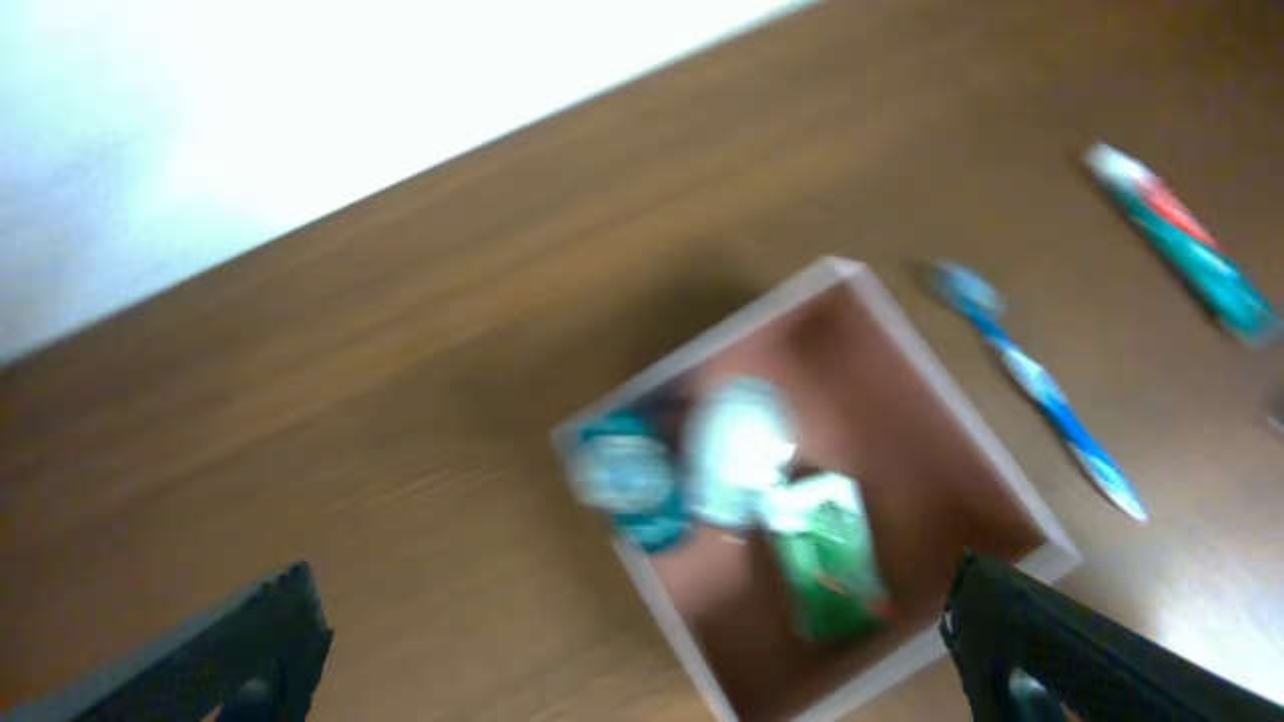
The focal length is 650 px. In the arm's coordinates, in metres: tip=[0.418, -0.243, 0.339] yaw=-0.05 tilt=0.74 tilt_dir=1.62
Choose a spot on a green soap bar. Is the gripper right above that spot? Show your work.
Green soap bar: at (813, 510)
Where the gripper would land: (687, 557)
Gap right in the image: about 0.079 m
Gap up in the image: about 0.029 m
Image right, in the arm's axes = (cos(yaw), sin(yaw)) = (cos(-0.05), sin(-0.05)) = (0.999, -0.050)
Image up, in the arm's axes = (-sin(yaw), cos(yaw)) = (0.050, 0.999)
Move = gap right * image right + gap up * image up = 0.079 * (0.999, -0.050) + 0.029 * (0.050, 0.999) = (0.080, 0.025) m
Goal = tip + move = (0.418, -0.243) + (0.080, 0.025) = (0.498, -0.218) m
Length of the move = sqrt(0.080^2 + 0.025^2) = 0.084 m
Lined up (within 0.02 m)? 0.084 >= 0.02, so no
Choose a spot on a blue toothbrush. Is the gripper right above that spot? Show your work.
Blue toothbrush: at (970, 293)
Where the gripper would land: (687, 557)
Gap right in the image: about 0.194 m
Gap up in the image: about 0.175 m
Image right, in the arm's axes = (cos(yaw), sin(yaw)) = (cos(-0.05), sin(-0.05)) = (0.999, -0.050)
Image up, in the arm's axes = (-sin(yaw), cos(yaw)) = (0.050, 0.999)
Move = gap right * image right + gap up * image up = 0.194 * (0.999, -0.050) + 0.175 * (0.050, 0.999) = (0.203, 0.165) m
Goal = tip + move = (0.418, -0.243) + (0.203, 0.165) = (0.621, -0.078) m
Length of the move = sqrt(0.203^2 + 0.165^2) = 0.262 m
Lined up (within 0.02 m)? 0.262 >= 0.02, so no
